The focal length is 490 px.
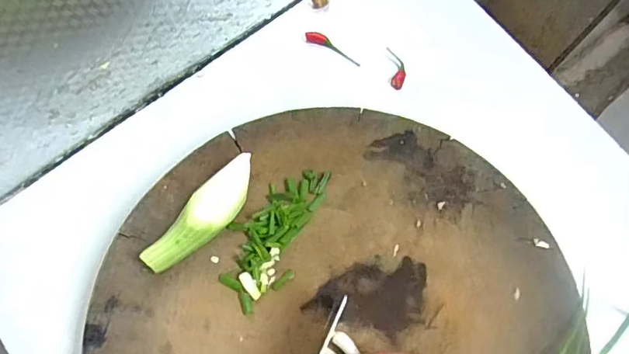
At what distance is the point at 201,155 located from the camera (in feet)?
1.473

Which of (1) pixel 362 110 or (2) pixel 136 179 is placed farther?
(2) pixel 136 179

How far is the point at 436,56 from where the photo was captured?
0.532 m

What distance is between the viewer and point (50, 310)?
0.506 m

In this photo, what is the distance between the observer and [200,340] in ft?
1.335

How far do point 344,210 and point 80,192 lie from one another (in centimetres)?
28.4

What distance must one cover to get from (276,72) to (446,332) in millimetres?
313

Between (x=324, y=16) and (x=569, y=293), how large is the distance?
0.369 metres

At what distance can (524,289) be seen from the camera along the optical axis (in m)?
0.414

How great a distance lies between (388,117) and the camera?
459 mm

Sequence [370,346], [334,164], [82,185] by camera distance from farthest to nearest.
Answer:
[82,185] → [334,164] → [370,346]

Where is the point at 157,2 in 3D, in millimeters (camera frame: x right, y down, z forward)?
(-134, -148, 416)

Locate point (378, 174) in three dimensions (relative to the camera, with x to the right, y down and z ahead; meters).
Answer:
(0.058, -0.002, 0.443)

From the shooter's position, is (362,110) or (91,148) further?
(91,148)

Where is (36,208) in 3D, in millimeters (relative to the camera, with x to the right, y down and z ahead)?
(-285, 32, 500)

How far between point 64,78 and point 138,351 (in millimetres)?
238

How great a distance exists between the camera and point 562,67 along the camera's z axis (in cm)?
103.0

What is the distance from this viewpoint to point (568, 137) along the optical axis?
1.642ft

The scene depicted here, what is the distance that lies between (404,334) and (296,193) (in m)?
0.150

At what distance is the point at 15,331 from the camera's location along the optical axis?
47.9 centimetres

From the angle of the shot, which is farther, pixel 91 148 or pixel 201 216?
pixel 91 148

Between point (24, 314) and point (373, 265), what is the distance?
0.356 meters

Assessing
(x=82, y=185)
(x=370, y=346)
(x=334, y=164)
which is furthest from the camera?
(x=82, y=185)
